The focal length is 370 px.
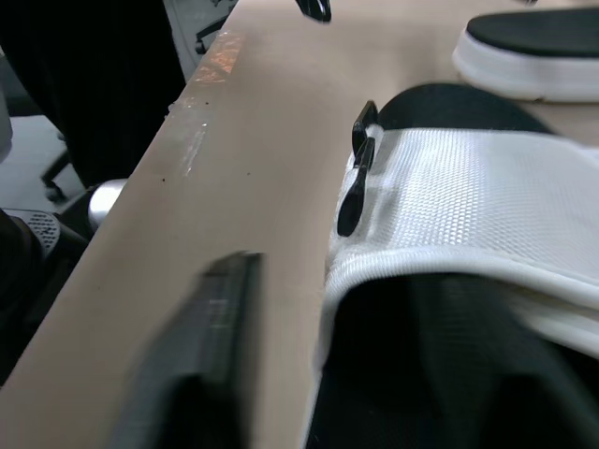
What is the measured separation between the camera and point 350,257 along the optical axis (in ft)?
0.280

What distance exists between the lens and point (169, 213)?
0.176 metres

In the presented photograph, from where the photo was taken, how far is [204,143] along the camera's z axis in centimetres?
21.0

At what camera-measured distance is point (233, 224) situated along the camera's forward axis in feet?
0.557

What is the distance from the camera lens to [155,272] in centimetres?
15.4

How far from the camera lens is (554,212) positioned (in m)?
0.090

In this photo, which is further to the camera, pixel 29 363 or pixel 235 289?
pixel 29 363

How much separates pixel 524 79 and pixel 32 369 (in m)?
0.272

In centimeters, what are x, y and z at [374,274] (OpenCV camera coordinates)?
(1.6, 1.0, 7.9)

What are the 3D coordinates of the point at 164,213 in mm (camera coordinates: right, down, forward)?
(-65, -6, 176)

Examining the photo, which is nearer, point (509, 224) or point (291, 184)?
point (509, 224)

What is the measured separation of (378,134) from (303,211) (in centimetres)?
5.5

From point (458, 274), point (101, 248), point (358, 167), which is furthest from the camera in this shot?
point (101, 248)

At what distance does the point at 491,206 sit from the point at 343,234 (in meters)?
0.036

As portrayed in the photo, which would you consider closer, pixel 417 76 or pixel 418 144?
pixel 418 144

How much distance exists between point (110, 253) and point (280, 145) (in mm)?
102

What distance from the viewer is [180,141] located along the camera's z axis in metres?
0.212

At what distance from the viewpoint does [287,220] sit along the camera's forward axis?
171 millimetres

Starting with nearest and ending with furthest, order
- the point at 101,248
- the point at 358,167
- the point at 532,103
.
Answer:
the point at 358,167 → the point at 101,248 → the point at 532,103

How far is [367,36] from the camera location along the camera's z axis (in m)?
0.288

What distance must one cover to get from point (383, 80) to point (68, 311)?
222 mm

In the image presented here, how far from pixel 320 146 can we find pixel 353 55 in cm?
10.9

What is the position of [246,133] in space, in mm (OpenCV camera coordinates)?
(-32, -55, 214)
